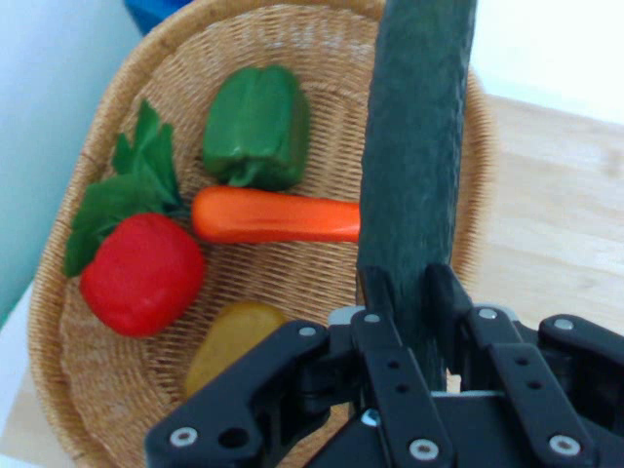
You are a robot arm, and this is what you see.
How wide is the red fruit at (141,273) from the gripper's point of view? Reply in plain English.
A gripper closing on the red fruit at (141,273) needs an opening of about 0.068 metres.
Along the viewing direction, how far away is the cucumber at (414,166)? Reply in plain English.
Looking through the camera, the cucumber at (414,166) is about 0.189 metres away.
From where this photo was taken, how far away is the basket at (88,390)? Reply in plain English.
From the viewpoint of this photo, the basket at (88,390) is 0.391 metres away.
